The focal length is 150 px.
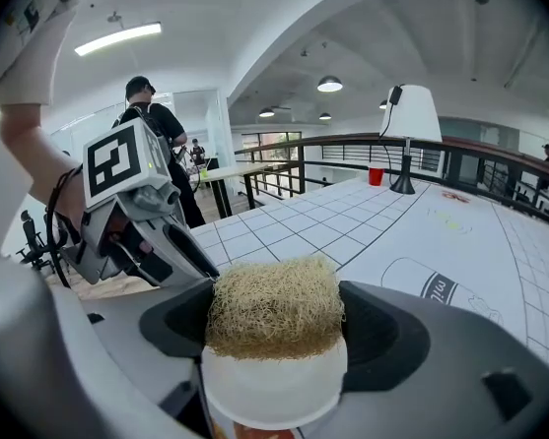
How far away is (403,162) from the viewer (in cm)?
39.7

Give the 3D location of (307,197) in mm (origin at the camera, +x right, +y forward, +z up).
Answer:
(104, 471, 71)

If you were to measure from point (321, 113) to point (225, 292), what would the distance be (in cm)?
595.9

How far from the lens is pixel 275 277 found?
3.22 inches

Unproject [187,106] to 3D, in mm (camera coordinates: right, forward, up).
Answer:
(-1808, 2381, 2294)

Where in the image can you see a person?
(149,111)

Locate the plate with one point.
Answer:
(273, 395)

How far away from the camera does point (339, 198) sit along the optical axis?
17.04 inches

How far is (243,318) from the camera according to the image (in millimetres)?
66

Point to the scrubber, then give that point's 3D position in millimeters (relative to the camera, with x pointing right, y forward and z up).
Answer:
[275,306], at (0, 69, -43)

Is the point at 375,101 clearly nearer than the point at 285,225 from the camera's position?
No

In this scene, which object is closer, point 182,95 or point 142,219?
point 142,219

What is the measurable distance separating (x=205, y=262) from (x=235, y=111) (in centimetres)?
503.6

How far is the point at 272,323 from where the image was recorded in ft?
0.214

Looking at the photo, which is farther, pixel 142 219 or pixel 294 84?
pixel 294 84

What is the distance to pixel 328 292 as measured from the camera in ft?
0.243

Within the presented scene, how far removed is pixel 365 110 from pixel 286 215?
5354 millimetres

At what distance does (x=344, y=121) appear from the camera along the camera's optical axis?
4.285 m

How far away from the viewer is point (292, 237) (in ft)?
0.942

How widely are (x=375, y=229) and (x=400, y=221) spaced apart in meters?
0.079
